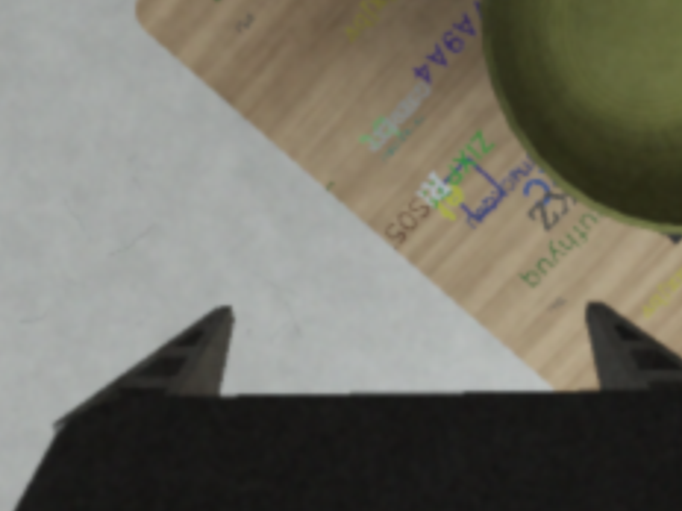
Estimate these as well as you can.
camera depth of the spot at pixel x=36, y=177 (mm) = 279
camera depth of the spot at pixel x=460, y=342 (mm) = 289
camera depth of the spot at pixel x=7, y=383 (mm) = 302
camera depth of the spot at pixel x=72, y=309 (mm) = 293
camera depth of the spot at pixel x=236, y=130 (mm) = 270
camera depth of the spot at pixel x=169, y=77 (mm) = 266
